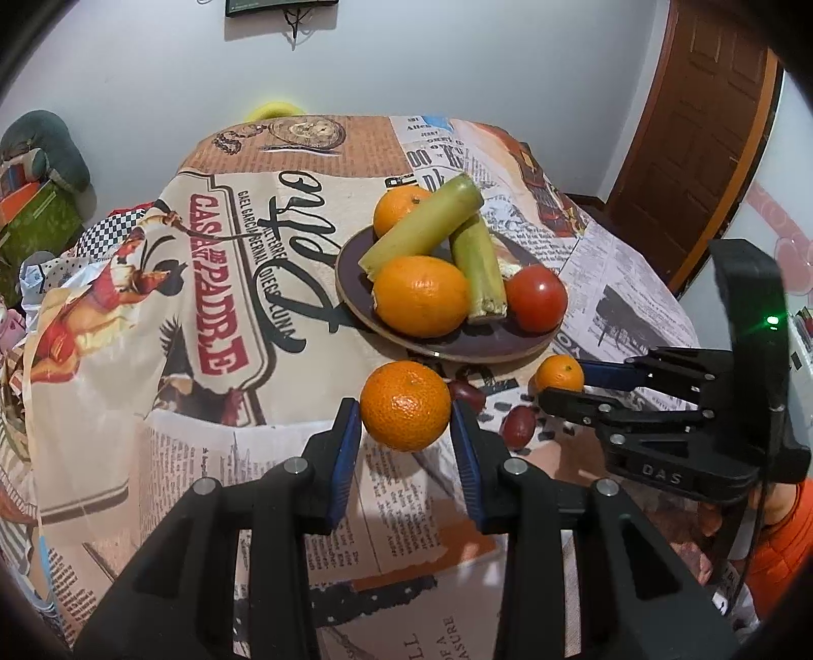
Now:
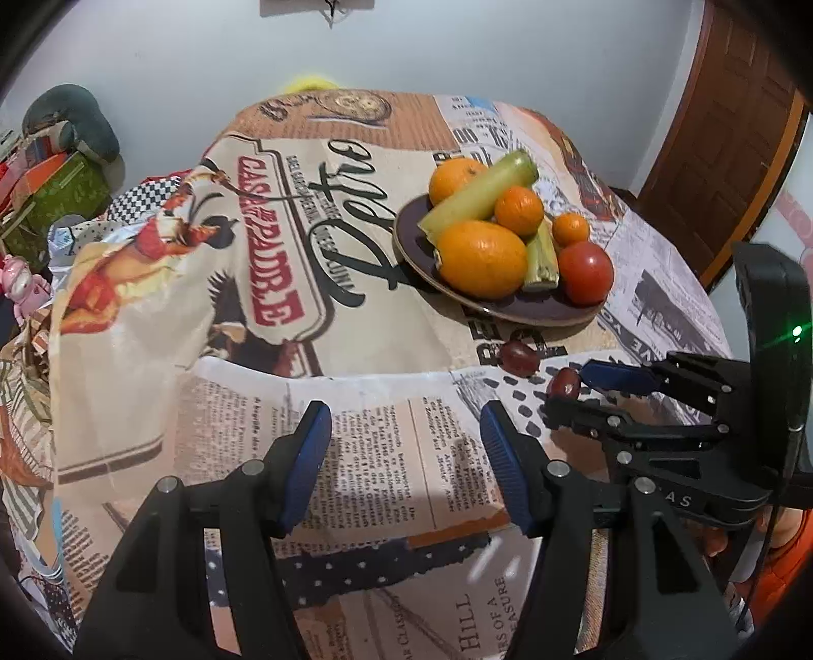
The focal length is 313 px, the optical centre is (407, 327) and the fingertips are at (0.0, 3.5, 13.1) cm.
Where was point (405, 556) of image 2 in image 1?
[351, 598]
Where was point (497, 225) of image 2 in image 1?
[436, 258]
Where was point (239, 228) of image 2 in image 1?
[188, 274]
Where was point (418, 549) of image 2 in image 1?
[363, 592]
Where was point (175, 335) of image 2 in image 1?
[130, 385]
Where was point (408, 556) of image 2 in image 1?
[354, 598]
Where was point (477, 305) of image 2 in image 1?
[417, 347]
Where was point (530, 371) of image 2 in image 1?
[477, 409]
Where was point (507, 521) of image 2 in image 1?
[451, 563]
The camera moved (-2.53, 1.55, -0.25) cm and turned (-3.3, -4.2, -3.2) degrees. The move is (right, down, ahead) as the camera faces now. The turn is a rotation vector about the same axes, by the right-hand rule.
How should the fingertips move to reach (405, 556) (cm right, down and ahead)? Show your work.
Match in image 1: (351, 598)
Lens distortion: too large to triangulate
Depth by eye ≈ 12.0 cm
Right of the camera ≈ -0.1 cm
Down from the camera ≈ 11.0 cm
Offset = (right, down, depth) - fingertips = (-0.1, 11.0, 12.0) - (0.0, 3.5, 13.1) = (-0.1, 7.5, -1.1) cm
Is that point where the fingertips would close? no
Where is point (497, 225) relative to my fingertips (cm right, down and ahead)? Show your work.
Match in image 1: (436, 258)
Lens distortion: too large to triangulate
Depth by eye ≈ 20.4 cm
Right of the camera ≈ 6.3 cm
Down from the camera ≈ -7.1 cm
Offset = (right, down, depth) - fingertips = (6.3, -7.1, 20.4) - (0.0, 3.5, 13.1) = (6.3, -10.6, 7.3) cm
Is that point where the fingertips would close? no
